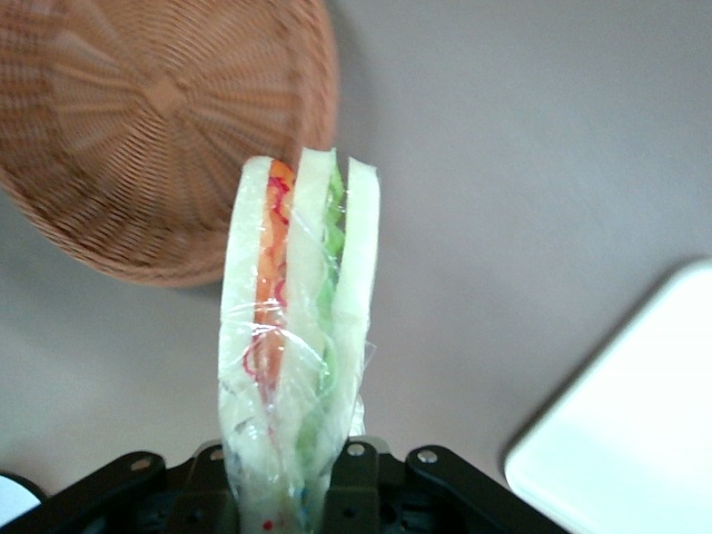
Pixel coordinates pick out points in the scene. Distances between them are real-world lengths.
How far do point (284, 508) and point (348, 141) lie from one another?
0.990ft

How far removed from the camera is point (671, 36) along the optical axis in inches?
12.04

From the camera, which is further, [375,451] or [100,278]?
[100,278]

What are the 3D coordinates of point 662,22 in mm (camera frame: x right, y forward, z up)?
(214, 305, 177)

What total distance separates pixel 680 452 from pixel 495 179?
295mm

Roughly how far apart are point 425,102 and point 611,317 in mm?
236

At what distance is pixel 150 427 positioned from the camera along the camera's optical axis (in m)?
0.458

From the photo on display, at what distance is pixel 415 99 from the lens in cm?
33.9

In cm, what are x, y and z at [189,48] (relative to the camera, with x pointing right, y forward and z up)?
(-13.4, 33.8, 17.7)

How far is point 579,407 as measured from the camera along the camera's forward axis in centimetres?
38.4

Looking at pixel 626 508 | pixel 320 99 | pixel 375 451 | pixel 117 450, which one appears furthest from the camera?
pixel 117 450

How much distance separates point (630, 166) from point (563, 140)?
0.055 metres

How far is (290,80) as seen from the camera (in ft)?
1.099

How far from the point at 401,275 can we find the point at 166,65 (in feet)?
0.847

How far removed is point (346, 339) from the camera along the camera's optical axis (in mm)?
113

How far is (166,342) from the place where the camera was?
0.428 meters

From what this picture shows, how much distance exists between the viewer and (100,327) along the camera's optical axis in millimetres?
434

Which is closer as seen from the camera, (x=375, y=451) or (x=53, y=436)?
(x=375, y=451)

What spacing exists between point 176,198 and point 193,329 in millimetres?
129

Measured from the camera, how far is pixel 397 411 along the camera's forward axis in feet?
1.355

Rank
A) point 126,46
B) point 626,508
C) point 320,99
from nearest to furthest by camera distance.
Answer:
point 320,99 → point 126,46 → point 626,508

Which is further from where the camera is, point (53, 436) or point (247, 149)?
point (53, 436)

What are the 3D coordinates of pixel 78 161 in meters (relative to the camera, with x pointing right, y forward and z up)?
(-0.247, 0.378, 0.098)
